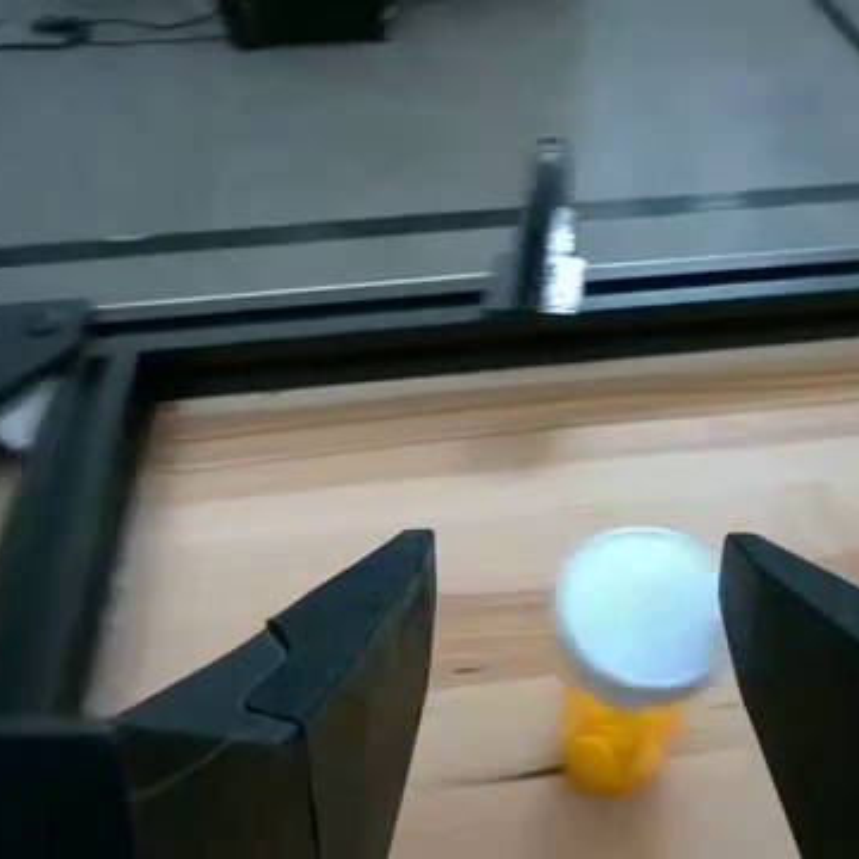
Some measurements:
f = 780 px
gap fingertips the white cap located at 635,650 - 1.2 cm
